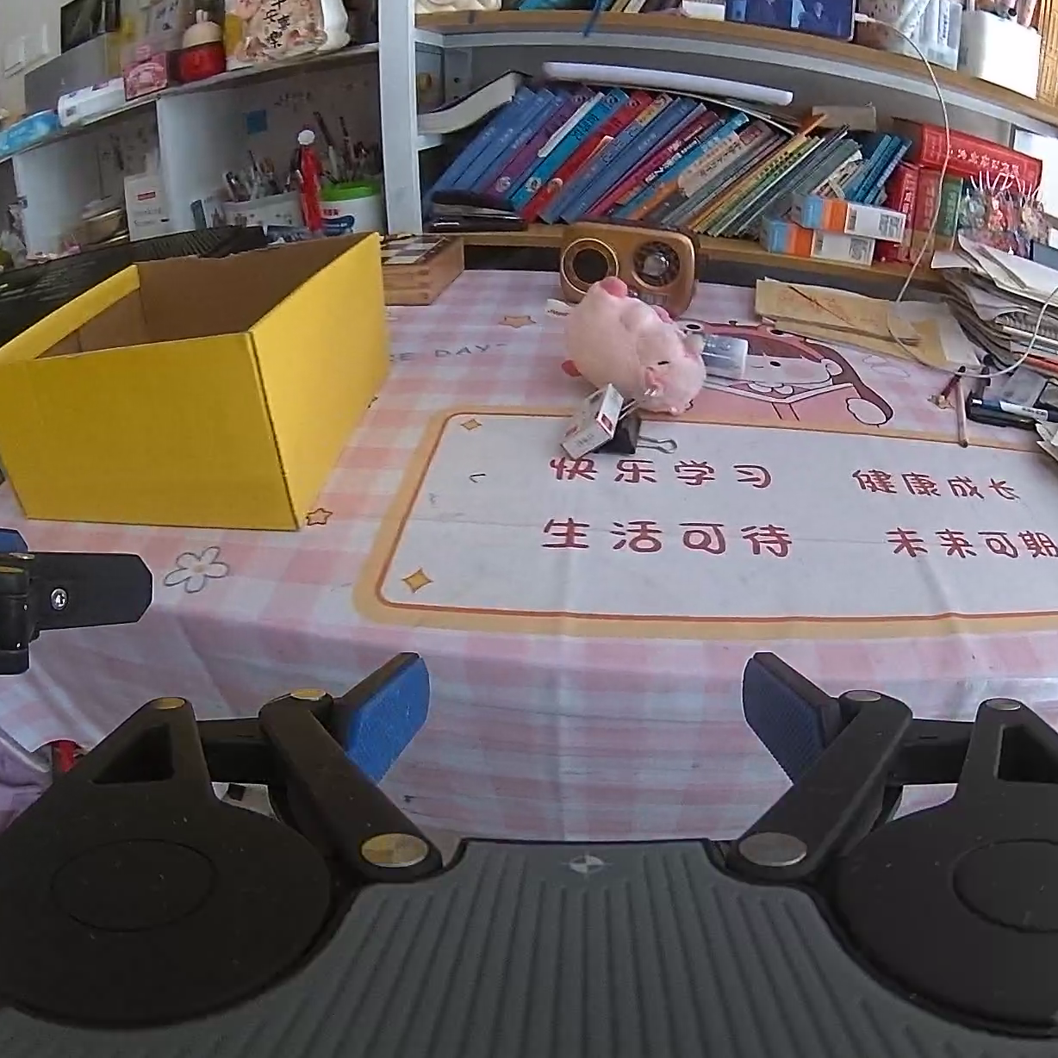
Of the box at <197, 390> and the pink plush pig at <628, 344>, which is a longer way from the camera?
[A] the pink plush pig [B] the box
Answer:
A
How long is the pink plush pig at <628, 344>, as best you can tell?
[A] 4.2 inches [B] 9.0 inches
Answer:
A
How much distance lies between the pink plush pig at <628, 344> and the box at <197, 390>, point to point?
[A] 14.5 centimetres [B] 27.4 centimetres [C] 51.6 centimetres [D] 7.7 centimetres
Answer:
B
